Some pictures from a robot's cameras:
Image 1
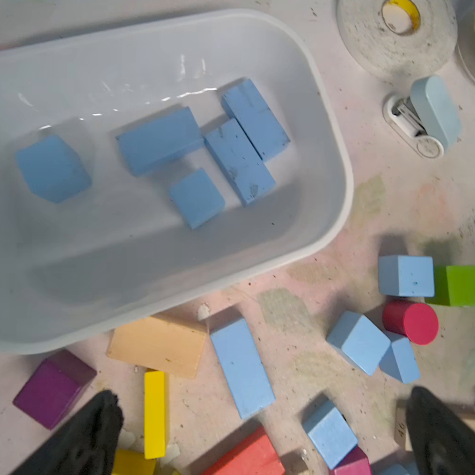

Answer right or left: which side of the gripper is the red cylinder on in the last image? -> right
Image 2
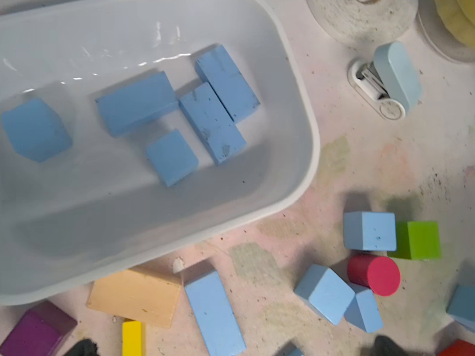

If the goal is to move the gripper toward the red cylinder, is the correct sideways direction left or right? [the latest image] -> right
